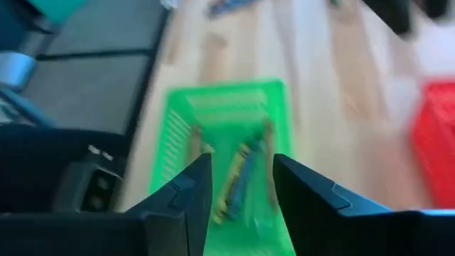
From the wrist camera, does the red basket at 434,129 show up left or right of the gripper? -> Right.
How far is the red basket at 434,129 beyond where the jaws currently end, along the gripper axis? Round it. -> 7 cm.
